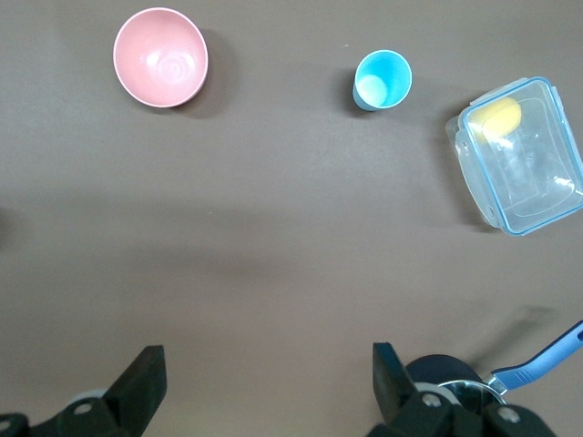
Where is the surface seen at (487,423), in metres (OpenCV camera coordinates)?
(0.053, 0.055, 0.095)

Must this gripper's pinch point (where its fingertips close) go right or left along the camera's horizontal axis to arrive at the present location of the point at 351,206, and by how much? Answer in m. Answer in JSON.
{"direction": "right", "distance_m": 0.104}

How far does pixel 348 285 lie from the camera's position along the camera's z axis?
59.2cm

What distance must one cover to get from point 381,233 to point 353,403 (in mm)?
310

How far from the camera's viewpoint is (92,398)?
11.0 centimetres

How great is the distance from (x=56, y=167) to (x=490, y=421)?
65.9 centimetres

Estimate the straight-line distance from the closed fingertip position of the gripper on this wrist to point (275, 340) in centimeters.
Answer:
46.6

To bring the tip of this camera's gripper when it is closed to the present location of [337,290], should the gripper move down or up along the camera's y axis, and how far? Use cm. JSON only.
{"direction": "down", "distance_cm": 6.0}

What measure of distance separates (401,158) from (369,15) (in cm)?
22.5

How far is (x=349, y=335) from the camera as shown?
1.982ft

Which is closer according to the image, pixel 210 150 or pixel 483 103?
pixel 483 103

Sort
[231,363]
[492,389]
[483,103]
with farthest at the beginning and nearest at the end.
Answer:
[231,363], [492,389], [483,103]

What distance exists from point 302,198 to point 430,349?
343 mm

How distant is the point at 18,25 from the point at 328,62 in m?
0.479

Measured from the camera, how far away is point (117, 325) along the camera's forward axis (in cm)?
60.2

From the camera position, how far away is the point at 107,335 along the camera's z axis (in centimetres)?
60.5

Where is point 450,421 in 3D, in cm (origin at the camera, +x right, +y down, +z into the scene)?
(4.3, 5.6, 9.7)

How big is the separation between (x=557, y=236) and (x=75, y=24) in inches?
33.19

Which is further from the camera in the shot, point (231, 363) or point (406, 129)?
point (231, 363)

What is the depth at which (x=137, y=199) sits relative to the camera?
57.3 centimetres

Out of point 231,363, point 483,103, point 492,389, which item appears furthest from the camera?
point 231,363

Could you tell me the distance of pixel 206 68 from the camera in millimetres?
511

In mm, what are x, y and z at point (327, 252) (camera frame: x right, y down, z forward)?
(56, 54, 584)

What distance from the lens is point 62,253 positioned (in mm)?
585

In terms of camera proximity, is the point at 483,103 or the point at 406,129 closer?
the point at 483,103

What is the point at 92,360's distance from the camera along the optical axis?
611 mm

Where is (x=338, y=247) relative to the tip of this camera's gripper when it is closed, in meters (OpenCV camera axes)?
(0.084, -0.015, 0.419)
